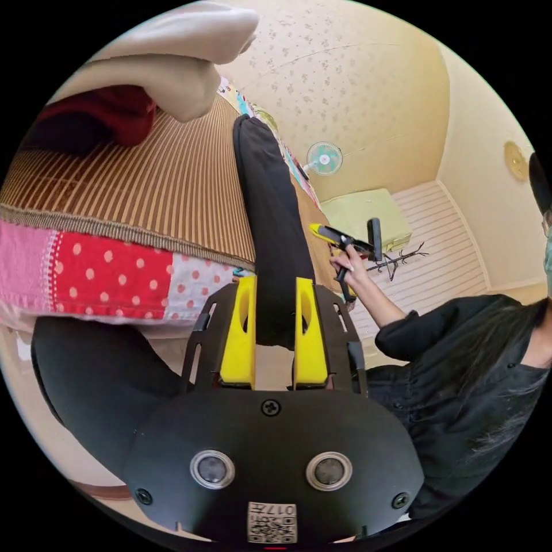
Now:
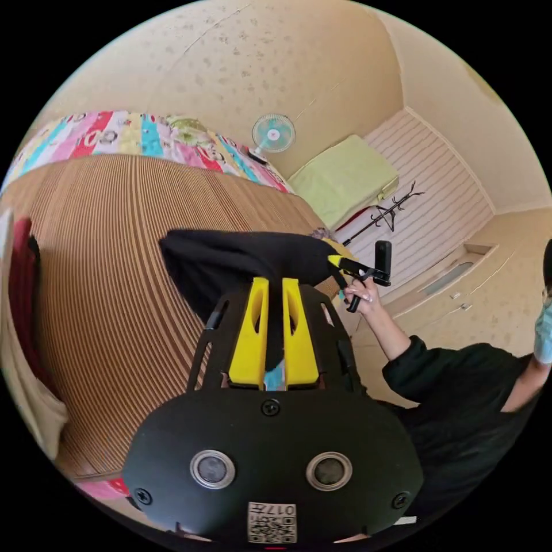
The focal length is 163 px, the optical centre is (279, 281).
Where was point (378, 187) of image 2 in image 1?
[389, 238]
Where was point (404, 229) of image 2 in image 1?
[402, 282]
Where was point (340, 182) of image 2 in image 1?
[359, 222]
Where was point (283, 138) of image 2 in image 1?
[330, 165]
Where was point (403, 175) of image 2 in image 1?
[415, 235]
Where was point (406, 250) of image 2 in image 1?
[398, 301]
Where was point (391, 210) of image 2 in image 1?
[395, 261]
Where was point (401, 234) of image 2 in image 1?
[397, 286]
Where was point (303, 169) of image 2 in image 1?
[332, 201]
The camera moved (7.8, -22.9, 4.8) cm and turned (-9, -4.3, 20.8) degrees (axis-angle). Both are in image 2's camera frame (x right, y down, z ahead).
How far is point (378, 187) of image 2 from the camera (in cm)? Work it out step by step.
Same point in image 1: (389, 238)
Lens distortion: too large to triangulate
Depth ≈ 136.2 cm
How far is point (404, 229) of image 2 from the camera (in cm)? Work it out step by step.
Same point in image 1: (402, 282)
Lens distortion: too large to triangulate
Depth ≈ 154.8 cm
